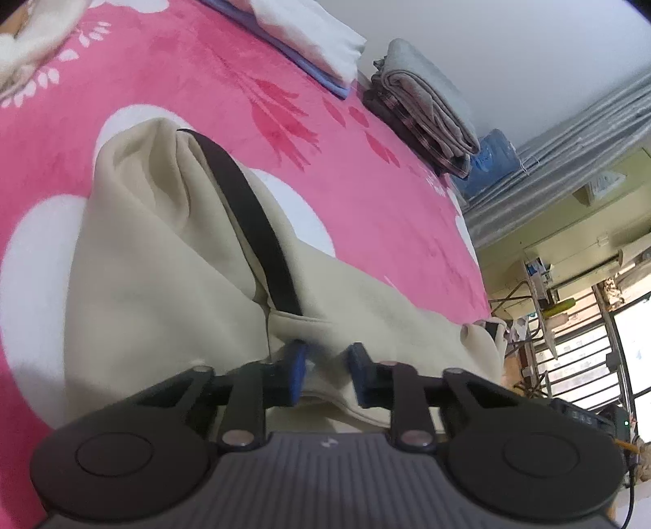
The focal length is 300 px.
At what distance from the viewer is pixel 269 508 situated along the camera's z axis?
0.134 feet

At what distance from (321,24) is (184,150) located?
0.436 m

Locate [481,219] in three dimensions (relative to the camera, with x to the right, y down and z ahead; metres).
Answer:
(0.830, -0.324, 1.462)

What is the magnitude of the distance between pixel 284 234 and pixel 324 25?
46.1 centimetres

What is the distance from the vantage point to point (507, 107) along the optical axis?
117.7cm

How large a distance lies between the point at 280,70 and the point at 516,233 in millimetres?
1669

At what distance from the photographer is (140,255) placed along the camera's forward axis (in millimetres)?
94

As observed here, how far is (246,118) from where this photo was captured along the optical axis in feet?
0.755

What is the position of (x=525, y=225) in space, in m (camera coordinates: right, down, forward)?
(1.146, -0.317, 1.464)

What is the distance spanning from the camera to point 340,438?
0.061 m

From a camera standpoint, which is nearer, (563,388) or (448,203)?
(448,203)

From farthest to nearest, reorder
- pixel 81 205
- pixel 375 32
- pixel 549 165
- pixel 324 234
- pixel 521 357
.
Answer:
pixel 521 357 > pixel 549 165 > pixel 375 32 > pixel 324 234 > pixel 81 205

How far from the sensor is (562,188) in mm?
1146

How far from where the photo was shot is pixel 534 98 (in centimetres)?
108.9

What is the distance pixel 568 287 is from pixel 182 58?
8.590 ft

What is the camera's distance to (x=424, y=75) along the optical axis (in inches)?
17.22

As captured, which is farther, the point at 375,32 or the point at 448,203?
the point at 375,32
